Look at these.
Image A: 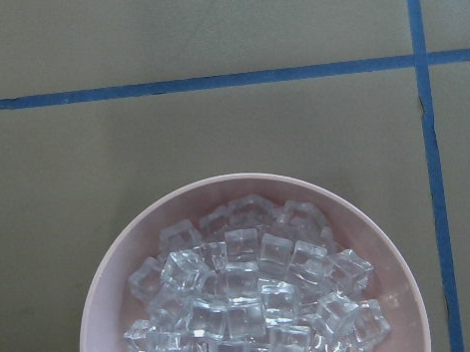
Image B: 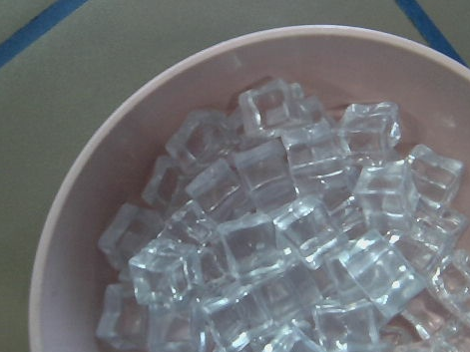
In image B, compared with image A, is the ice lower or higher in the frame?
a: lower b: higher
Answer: b
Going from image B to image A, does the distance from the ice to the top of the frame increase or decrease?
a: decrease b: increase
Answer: b
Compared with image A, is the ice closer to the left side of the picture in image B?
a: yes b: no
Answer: b
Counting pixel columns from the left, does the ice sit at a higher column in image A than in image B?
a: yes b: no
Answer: b
